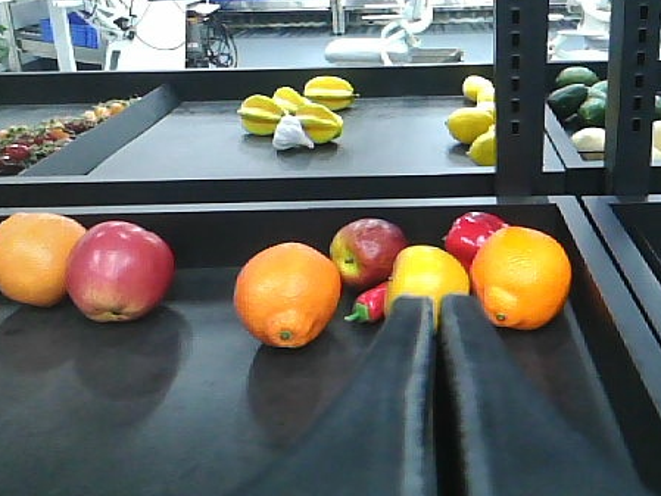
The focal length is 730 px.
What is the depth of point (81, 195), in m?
0.905
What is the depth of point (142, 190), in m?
0.911
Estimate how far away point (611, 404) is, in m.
0.570
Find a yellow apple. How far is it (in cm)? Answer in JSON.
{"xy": [426, 273], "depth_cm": 64.7}
